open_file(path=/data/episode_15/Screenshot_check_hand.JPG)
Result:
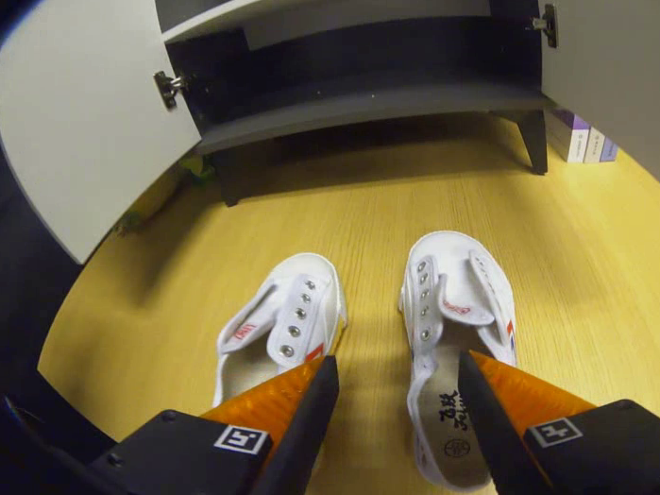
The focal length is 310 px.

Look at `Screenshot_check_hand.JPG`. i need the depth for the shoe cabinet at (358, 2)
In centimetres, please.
around 39.2 centimetres
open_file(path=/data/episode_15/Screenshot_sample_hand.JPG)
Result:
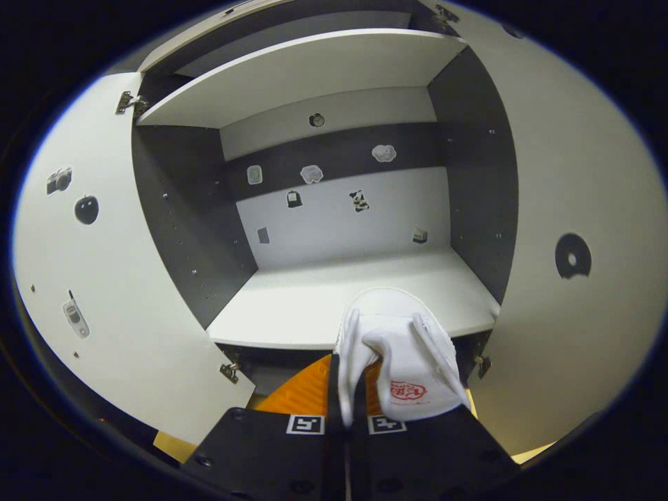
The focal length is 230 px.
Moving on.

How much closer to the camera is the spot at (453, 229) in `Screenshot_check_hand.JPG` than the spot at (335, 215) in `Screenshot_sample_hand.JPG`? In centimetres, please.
19.2 centimetres
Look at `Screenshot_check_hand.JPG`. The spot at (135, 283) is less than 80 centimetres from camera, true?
yep
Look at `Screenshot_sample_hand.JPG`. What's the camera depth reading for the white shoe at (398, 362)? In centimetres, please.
around 10.6 centimetres
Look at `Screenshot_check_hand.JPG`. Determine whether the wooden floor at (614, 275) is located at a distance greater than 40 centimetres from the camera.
nope
